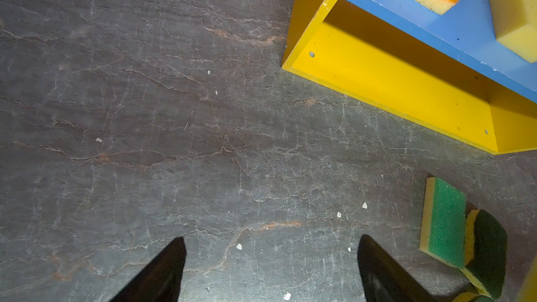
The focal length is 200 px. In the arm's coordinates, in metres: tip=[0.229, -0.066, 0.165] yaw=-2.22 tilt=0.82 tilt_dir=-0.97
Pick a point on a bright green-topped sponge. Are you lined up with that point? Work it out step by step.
Bright green-topped sponge: at (443, 221)
Where the gripper would land if lowered straight down: (225, 220)
Offset right in the picture ≈ 0.337 m
Offset up in the picture ≈ -0.013 m
Picture right, in the arm's axes = (cos(yaw), sin(yaw)) = (cos(-2.22), sin(-2.22)) = (-0.605, -0.797)
Picture up, in the arm's axes = (-sin(yaw), cos(yaw)) = (0.797, -0.605)
Move = offset right × picture right + offset up × picture up = 0.337 × (-0.605, -0.797) + (-0.013) × (0.797, -0.605) = (-0.214, -0.261) m
Target = tip + move = (0.229, -0.066) + (-0.214, -0.261) = (0.015, -0.327) m
Distance to move = √((-0.214)² + (-0.261)²) = 0.338 m
Lined up (within 0.02 m)? 0.338 ≥ 0.02, so no
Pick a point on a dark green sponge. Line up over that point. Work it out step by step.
Dark green sponge: at (486, 249)
Where the gripper would land if lowered straight down: (225, 220)
Offset right in the picture ≈ 0.419 m
Offset up in the picture ≈ -0.055 m
Picture right, in the arm's axes = (cos(yaw), sin(yaw)) = (cos(-2.22), sin(-2.22)) = (-0.605, -0.797)
Picture up, in the arm's axes = (-sin(yaw), cos(yaw)) = (0.797, -0.605)
Move = offset right × picture right + offset up × picture up = 0.419 × (-0.605, -0.797) + (-0.055) × (0.797, -0.605) = (-0.297, -0.301) m
Target = tip + move = (0.229, -0.066) + (-0.297, -0.301) = (-0.068, -0.367) m
Distance to move = √((-0.297)² + (-0.301)²) = 0.423 m
Lined up already (within 0.02 m)? 0.423 ≥ 0.02, so no
